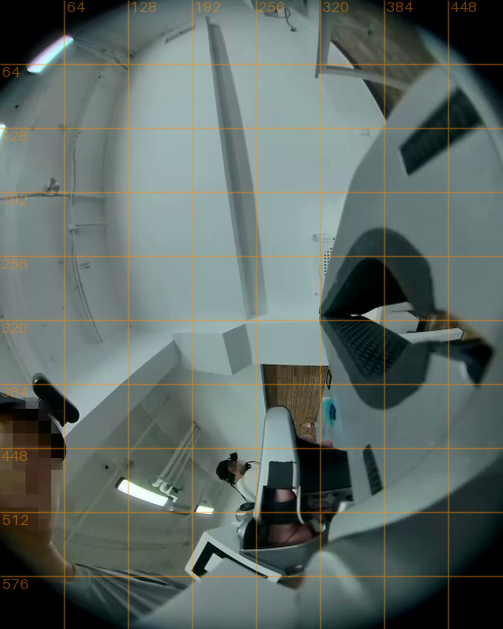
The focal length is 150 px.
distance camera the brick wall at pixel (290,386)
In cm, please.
140.6 cm
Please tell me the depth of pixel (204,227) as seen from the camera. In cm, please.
90.1 cm
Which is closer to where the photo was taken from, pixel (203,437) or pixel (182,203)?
Pixel (182,203)
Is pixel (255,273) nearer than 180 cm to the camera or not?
Yes
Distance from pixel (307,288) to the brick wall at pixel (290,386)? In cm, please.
100.1 cm
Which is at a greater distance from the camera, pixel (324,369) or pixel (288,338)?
Pixel (324,369)
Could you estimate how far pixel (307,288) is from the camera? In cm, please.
104.2 cm
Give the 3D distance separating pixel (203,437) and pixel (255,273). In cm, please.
310.4 cm
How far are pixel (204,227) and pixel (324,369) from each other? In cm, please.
150.0 cm
